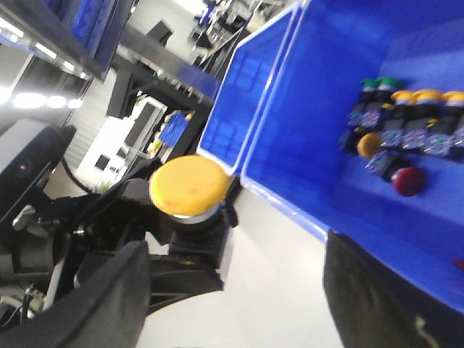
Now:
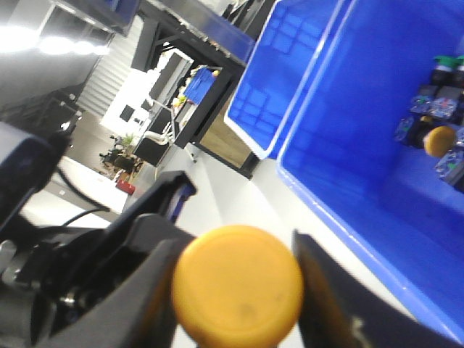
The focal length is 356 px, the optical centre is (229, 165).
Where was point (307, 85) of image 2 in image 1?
[262, 109]
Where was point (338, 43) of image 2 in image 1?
[283, 74]
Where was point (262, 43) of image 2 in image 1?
[226, 83]
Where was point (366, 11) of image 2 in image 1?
[303, 48]
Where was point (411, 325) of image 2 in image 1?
on the gripper
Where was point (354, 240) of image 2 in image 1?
[298, 214]
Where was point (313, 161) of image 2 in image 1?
[273, 171]
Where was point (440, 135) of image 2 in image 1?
[369, 140]
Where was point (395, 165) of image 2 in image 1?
[341, 171]
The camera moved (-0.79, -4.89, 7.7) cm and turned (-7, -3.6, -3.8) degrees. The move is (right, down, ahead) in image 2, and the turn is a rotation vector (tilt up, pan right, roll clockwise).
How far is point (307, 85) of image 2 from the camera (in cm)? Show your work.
Match in image 1: (262, 109)
Lens distortion: small
With the camera's turn undone = (262, 109) rotated by (7, 3.6, 3.8) degrees = (291, 66)
Disparity in y = 66 - 85 = -19 px
Pixels from centre = 66 - 165 = -99 px
Depth = (focal length * move down - pixels from centre * move ahead) / disparity = (356 * (-4.89) - (-99) * 7.7) / (-19) = (-1740.84 - (-762.3)) / (-19) = -978.54 / (-19) = 51.5 cm
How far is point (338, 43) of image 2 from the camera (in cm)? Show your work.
Match in image 1: (283, 74)
Lens distortion: small
With the camera's turn undone = (283, 74) rotated by (7, 3.6, 3.8) degrees = (317, 29)
Disparity in x = 317 - 338 = -21 px
Pixels from centre = 317 - 229 = 88 px
Depth = (focal length * move right - pixels from centre * move ahead) / disparity = (356 * (-0.79) - 88 * 7.7) / (-21) = (-281.24 - 677.6) / (-21) = -958.84 / (-21) = 45.7 cm
